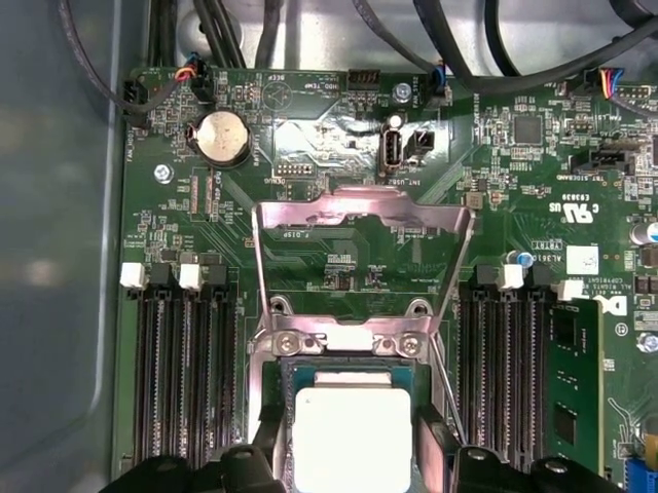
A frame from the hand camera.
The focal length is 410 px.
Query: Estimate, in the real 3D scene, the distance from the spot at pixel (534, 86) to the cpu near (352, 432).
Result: 5.9 inches
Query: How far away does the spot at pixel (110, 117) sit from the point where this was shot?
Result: 6.1 inches
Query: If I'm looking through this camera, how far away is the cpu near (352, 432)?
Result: 5.8 inches
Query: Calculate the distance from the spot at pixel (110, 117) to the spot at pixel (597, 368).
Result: 7.6 inches
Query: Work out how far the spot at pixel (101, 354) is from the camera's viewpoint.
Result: 5.9 inches
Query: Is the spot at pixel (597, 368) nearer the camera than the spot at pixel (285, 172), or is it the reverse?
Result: The spot at pixel (597, 368)
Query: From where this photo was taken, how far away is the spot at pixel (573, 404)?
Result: 5.5 inches
